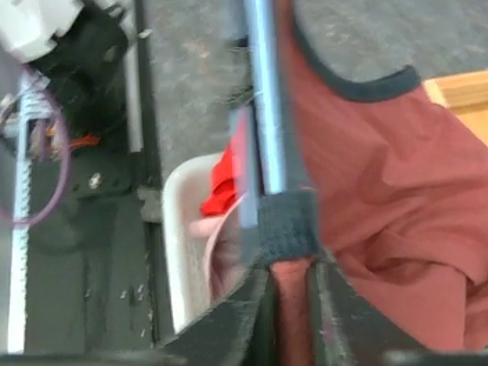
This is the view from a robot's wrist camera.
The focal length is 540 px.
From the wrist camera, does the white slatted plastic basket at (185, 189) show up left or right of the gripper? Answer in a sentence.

Compared with the jaws, the white slatted plastic basket at (185, 189) is off to the left.

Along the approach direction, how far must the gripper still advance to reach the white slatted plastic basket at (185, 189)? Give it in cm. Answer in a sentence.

Looking down the gripper's axis, the fingertips are behind the white slatted plastic basket at (185, 189) by 21.7 cm.

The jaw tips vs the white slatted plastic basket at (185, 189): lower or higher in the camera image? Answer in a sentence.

The jaw tips are lower in the camera image.

